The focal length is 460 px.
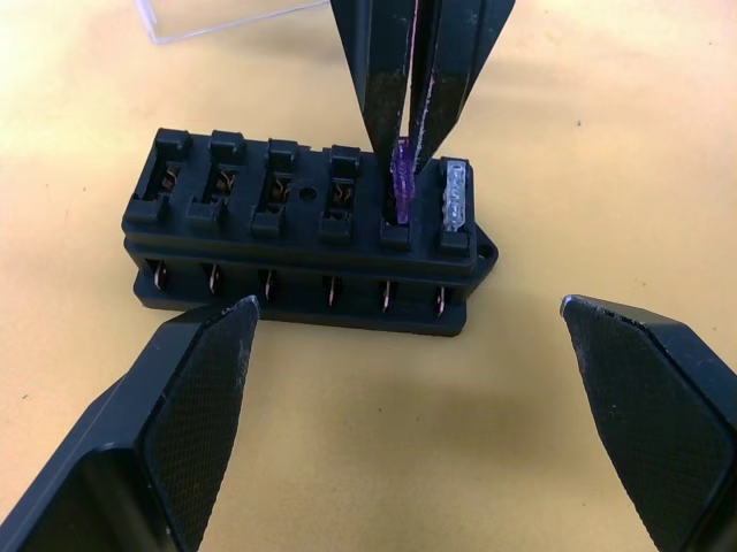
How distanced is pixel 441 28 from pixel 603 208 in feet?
0.318

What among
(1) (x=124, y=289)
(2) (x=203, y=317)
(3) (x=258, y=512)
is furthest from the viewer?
(1) (x=124, y=289)

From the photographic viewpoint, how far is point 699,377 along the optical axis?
6.4 cm

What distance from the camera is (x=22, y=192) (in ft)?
0.478

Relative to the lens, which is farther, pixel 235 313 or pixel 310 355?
pixel 310 355

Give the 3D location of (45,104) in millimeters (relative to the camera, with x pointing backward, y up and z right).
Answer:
(-166, 62, -119)

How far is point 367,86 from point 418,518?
9.5 cm

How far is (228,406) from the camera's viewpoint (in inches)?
3.30

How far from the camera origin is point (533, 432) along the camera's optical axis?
109 millimetres

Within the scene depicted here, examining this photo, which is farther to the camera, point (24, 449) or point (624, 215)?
point (624, 215)

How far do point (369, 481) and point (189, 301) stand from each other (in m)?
0.065

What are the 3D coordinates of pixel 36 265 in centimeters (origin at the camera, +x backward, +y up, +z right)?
(-13.3, 0.2, -9.8)

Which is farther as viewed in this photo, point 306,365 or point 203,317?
point 306,365

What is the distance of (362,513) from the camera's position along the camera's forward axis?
103mm

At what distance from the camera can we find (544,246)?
0.459 feet

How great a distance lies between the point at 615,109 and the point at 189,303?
168 mm

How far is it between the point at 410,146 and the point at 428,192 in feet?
0.053

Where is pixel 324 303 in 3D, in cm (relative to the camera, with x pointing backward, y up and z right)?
(-12.1, -0.8, -1.1)

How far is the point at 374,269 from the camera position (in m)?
0.112

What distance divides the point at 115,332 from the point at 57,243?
0.126 feet

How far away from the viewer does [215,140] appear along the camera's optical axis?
11.9 centimetres

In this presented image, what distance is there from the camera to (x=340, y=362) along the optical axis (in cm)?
12.2

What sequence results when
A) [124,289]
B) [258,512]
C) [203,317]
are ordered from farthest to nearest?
[124,289]
[258,512]
[203,317]
